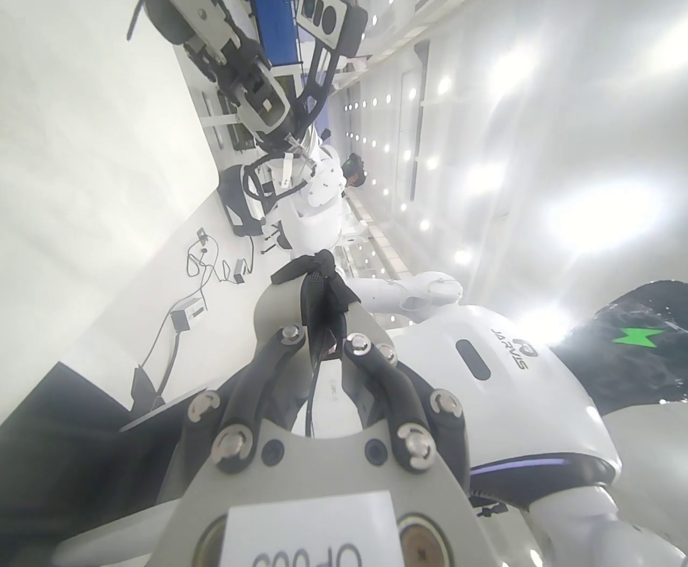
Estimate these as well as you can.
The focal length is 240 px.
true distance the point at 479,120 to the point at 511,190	134.4 centimeters
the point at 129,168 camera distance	36.5 centimeters
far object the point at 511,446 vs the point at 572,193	the point at 572,193
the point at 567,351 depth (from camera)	44.6 centimeters
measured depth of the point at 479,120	389.1 centimeters
